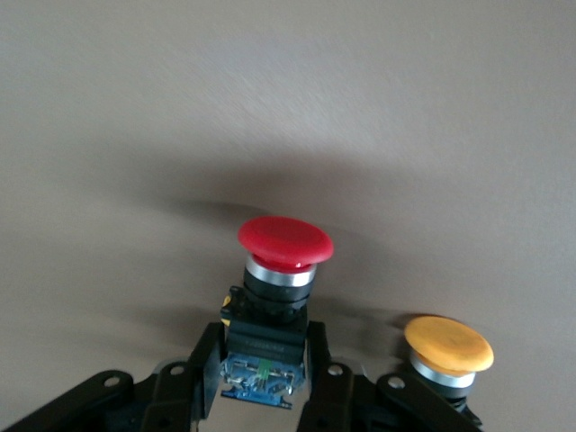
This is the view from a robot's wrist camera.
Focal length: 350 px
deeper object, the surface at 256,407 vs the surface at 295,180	the surface at 256,407
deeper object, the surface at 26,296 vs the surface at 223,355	the surface at 26,296
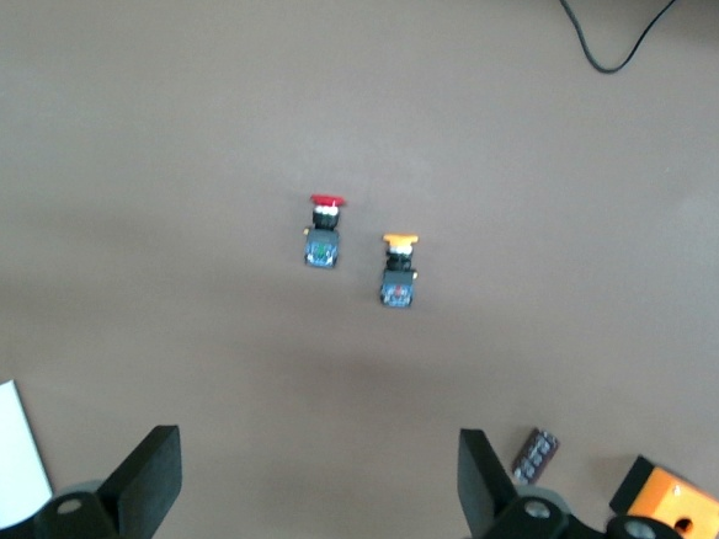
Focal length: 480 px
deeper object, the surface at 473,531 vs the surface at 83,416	the surface at 83,416
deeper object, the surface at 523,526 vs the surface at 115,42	the surface at 115,42
